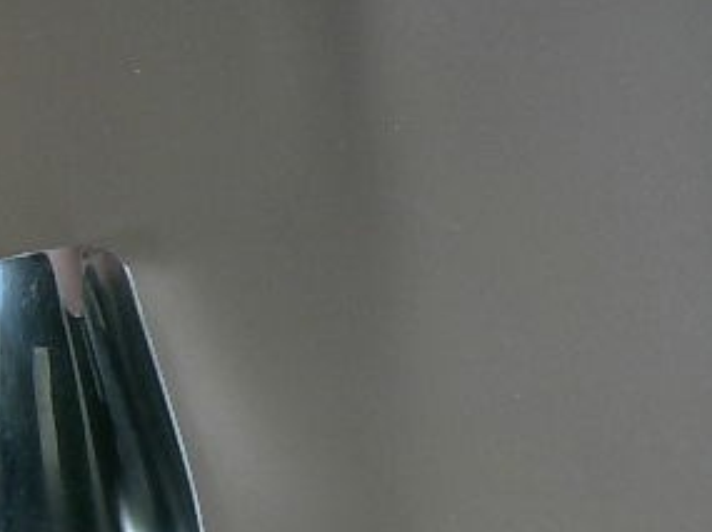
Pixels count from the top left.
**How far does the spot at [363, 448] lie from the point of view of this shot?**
335mm

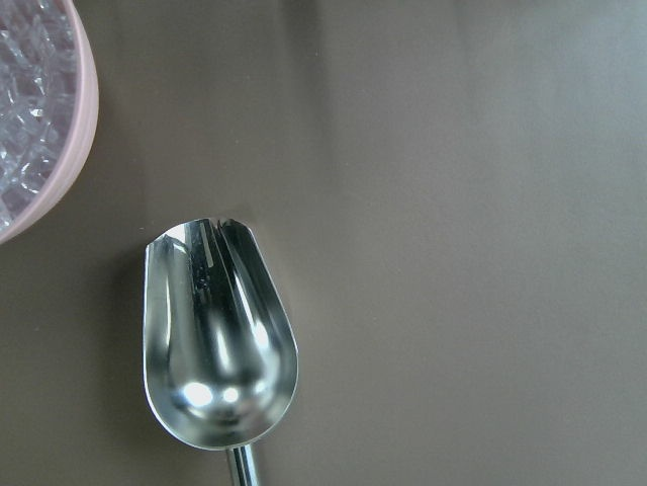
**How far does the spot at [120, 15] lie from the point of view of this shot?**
317mm

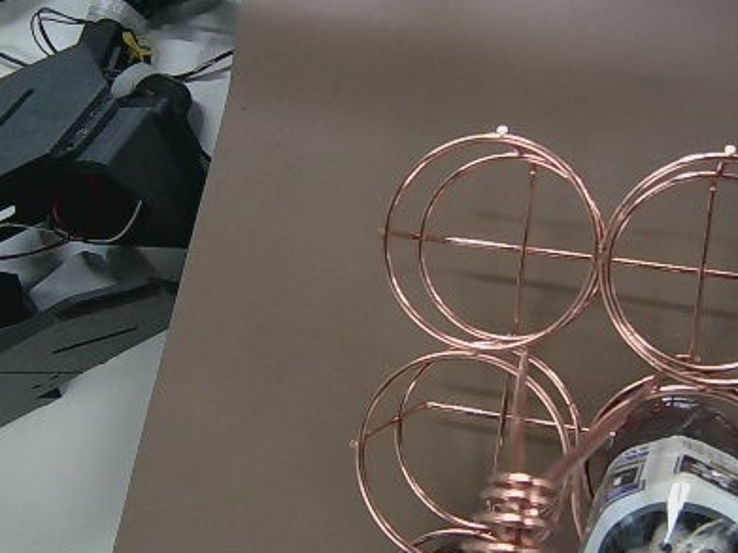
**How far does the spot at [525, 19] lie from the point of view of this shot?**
485mm

